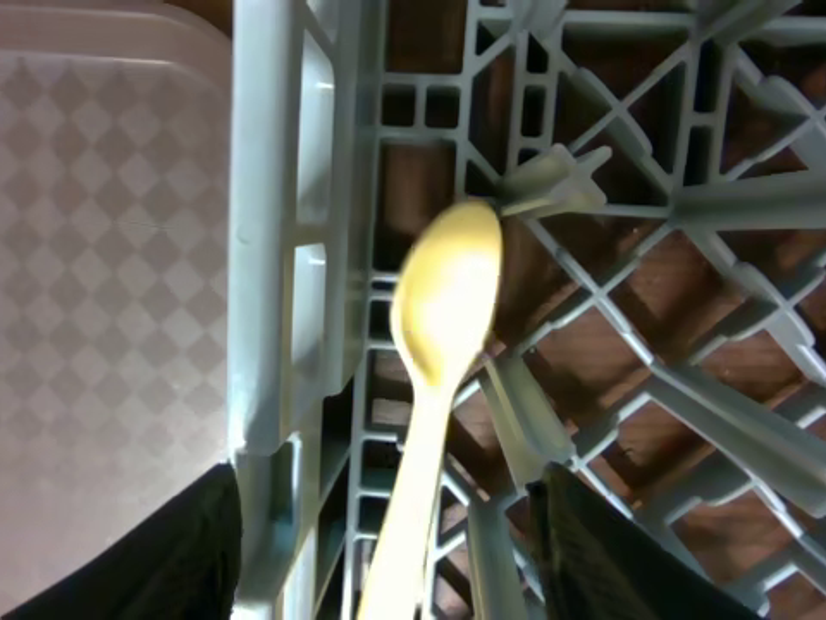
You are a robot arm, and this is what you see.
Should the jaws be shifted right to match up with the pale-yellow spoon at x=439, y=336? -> yes
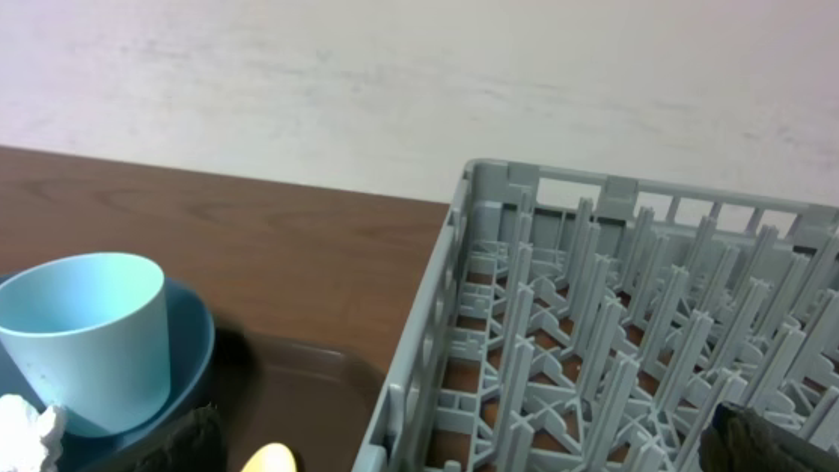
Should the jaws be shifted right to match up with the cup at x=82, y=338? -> no
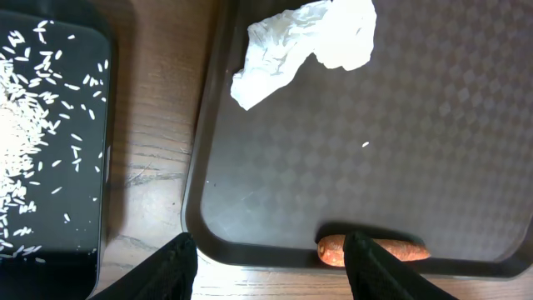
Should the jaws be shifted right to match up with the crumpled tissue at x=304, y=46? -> yes
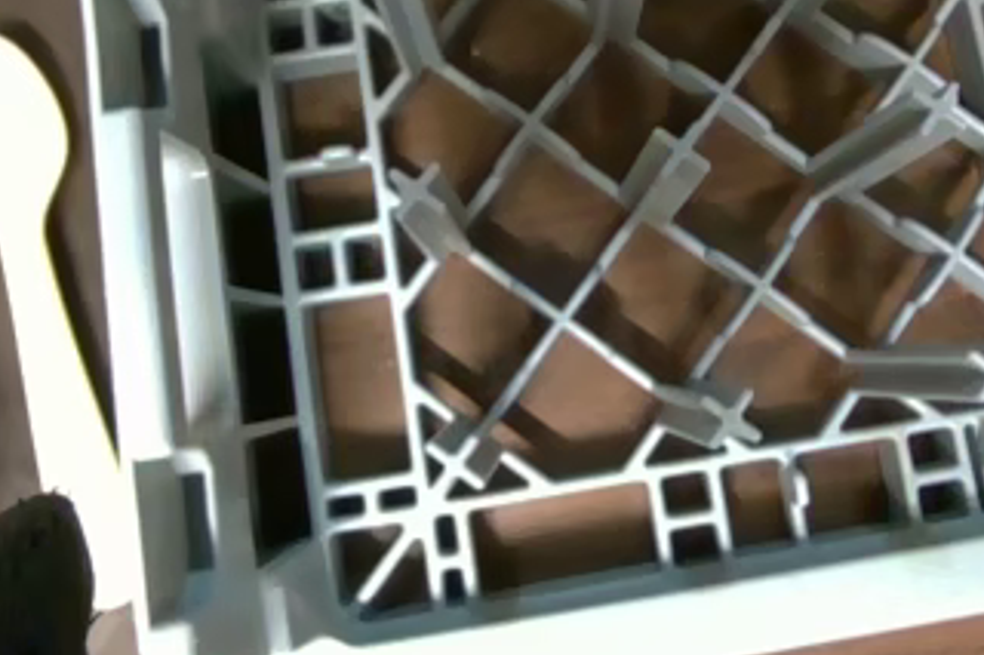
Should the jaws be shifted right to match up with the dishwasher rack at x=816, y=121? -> yes
